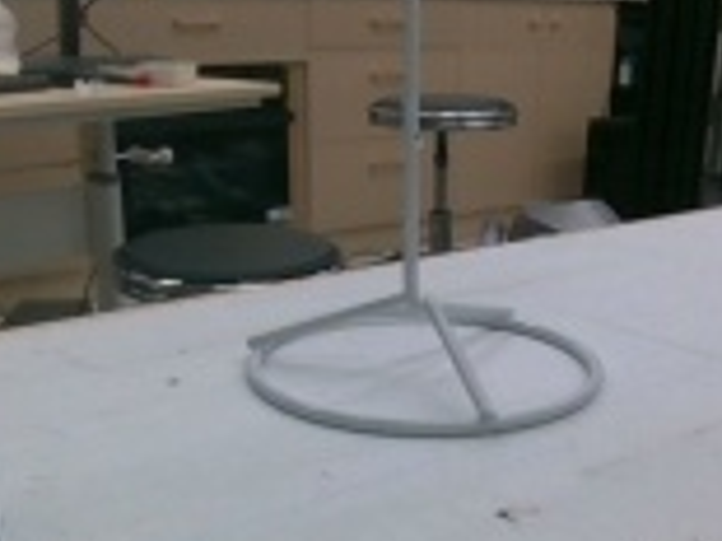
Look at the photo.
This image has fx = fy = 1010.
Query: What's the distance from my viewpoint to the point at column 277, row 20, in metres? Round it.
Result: Around 2.72m.
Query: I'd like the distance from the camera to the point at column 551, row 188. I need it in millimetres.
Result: The depth is 3267mm.
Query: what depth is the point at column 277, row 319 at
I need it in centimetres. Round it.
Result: It's roughly 47cm from the lens.
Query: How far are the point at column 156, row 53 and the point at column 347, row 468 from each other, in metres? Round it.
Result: Around 2.35m.
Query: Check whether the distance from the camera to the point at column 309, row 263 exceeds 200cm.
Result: nope
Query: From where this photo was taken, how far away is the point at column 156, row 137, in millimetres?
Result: 2582mm from the camera.
